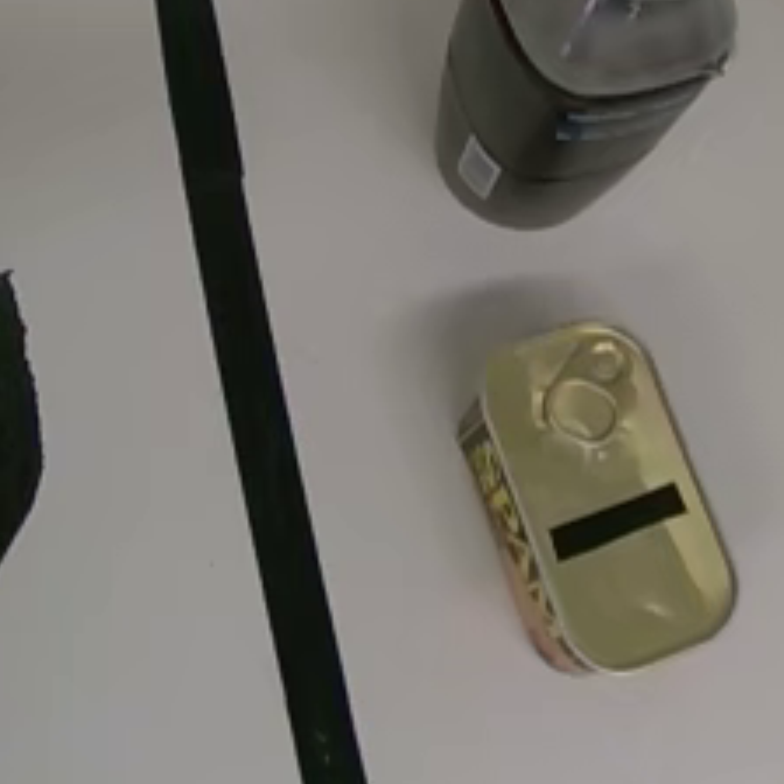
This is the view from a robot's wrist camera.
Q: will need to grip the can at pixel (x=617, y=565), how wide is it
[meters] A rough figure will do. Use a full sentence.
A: The real-world width of the can at pixel (x=617, y=565) is close to 0.06 meters.
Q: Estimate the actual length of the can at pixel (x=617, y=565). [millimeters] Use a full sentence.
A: Lengthwise, the can at pixel (x=617, y=565) comes in at around 99 millimeters.
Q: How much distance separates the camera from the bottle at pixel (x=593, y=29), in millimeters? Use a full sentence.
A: Seen from the camera, the bottle at pixel (x=593, y=29) lies at a depth of 358 millimeters.
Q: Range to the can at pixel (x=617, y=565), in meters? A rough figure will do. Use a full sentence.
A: The distance between the lens and the can at pixel (x=617, y=565) is 0.40 meters.
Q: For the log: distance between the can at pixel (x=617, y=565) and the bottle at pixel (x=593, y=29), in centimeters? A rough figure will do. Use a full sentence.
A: The can at pixel (x=617, y=565) and the bottle at pixel (x=593, y=29) sit about 16 centimeters from each other.
